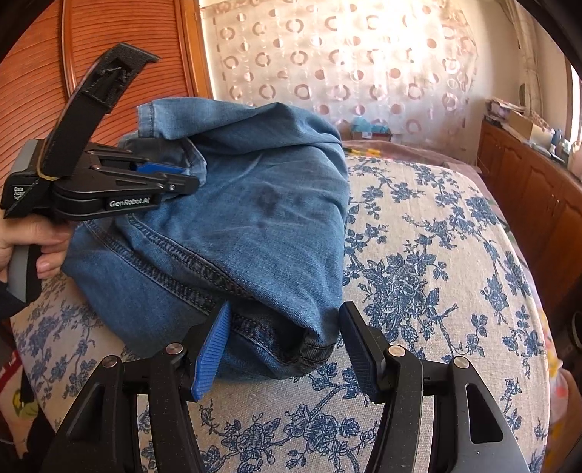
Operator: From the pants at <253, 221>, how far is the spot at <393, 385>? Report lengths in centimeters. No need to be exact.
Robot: 14 cm
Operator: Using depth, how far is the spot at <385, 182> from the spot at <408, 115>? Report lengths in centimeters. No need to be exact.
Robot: 177 cm
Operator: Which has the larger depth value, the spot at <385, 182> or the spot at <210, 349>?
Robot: the spot at <385, 182>
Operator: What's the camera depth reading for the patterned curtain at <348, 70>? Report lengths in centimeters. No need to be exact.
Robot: 147 cm
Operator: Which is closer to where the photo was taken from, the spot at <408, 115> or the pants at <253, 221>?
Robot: the pants at <253, 221>
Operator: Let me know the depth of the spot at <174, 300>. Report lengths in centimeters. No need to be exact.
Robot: 13 cm
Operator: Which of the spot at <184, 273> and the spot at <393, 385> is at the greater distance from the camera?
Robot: the spot at <184, 273>
